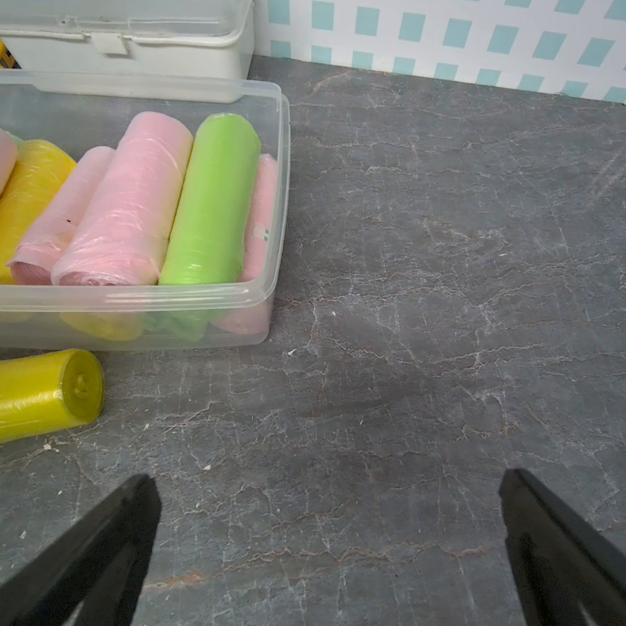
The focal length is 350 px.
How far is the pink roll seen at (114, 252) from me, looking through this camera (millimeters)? approximately 211 mm
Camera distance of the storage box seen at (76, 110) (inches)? approximately 12.5 in
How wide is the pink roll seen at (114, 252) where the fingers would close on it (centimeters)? approximately 5.5 cm
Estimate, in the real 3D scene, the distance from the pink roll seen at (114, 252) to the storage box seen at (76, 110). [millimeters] approximately 198 mm
